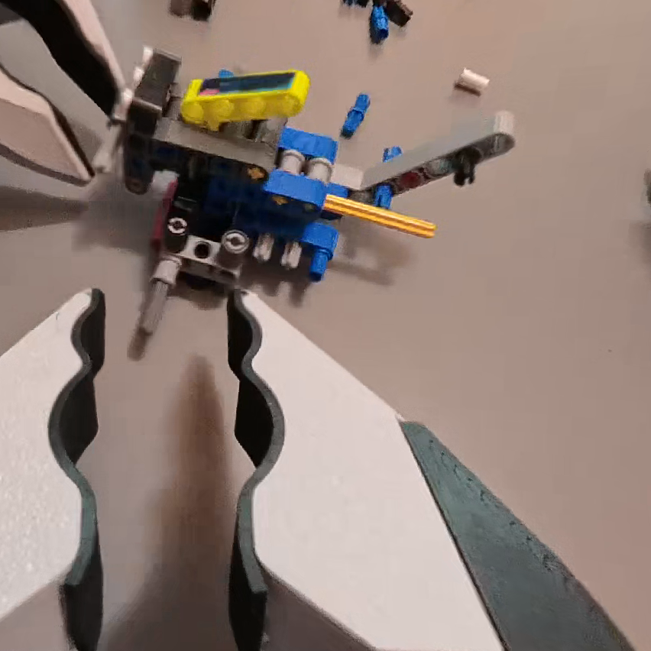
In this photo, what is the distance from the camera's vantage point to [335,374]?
107 mm

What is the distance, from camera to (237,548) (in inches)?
2.95

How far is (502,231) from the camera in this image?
22.3 centimetres

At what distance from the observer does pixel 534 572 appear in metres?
0.078

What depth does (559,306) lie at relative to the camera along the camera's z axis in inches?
8.49

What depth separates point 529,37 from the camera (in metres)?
0.273
